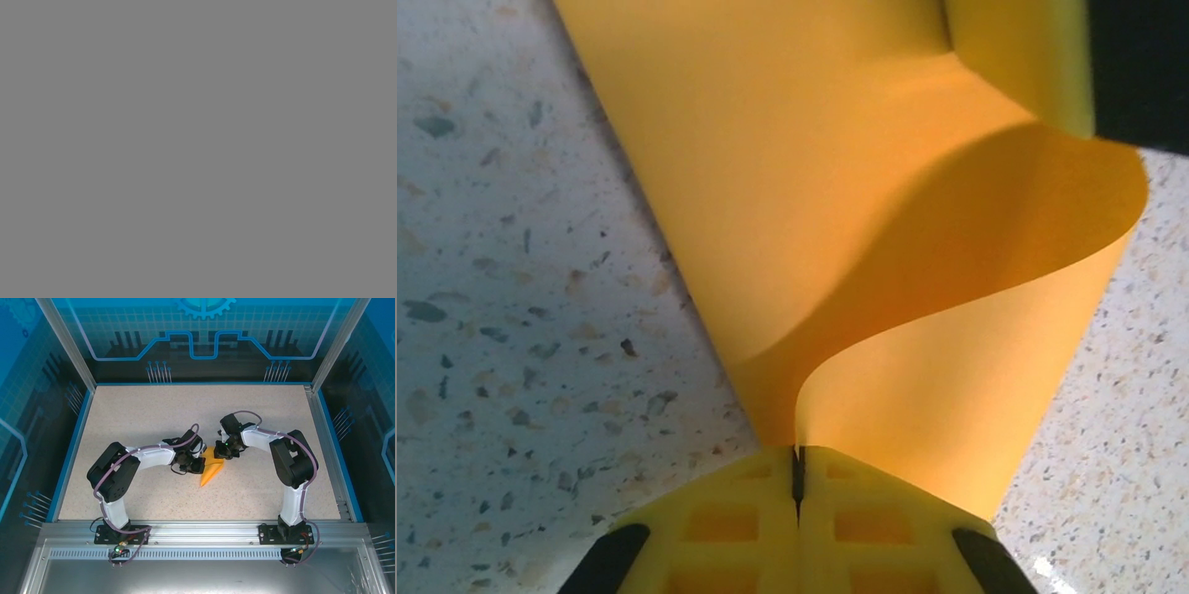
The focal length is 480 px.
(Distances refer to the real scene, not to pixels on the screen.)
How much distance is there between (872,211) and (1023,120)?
1.64 inches

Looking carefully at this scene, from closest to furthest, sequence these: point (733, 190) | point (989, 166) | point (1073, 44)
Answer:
point (1073, 44) → point (733, 190) → point (989, 166)

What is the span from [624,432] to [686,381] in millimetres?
14

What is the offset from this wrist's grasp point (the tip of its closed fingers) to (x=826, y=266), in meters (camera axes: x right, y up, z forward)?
(0.005, 0.040, 0.001)

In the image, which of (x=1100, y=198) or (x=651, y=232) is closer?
(x=651, y=232)

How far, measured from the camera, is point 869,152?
3.64 inches

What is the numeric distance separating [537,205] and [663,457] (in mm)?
49

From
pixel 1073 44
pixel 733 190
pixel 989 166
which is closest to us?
pixel 1073 44

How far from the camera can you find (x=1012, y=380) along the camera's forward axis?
115 millimetres

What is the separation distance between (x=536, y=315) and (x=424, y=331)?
0.01m

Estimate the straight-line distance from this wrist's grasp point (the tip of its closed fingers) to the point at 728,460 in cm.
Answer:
1.4

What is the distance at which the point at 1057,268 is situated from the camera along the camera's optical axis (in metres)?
0.11

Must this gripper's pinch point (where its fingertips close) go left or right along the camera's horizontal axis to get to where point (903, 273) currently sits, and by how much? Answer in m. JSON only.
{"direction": "right", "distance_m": 0.022}

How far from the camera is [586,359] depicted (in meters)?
0.08

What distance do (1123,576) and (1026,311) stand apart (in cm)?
12.6

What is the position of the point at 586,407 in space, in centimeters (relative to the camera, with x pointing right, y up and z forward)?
(-3.5, -1.9, 8.2)

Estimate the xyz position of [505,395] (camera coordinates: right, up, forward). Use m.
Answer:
(-0.046, -0.016, 0.077)

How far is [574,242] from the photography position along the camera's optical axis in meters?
0.08

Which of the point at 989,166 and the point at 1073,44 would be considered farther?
the point at 989,166

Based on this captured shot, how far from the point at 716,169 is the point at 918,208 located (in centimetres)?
4.4

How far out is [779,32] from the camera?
0.262 ft

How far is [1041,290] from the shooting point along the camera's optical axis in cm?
11.2

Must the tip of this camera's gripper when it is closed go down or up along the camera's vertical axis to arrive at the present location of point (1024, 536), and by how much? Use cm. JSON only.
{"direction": "down", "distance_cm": 3.6}

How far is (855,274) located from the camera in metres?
0.10

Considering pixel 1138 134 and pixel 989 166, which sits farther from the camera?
pixel 989 166

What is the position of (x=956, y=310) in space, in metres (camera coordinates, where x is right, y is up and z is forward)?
(0.037, -0.003, 0.107)

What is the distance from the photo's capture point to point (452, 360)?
73 millimetres
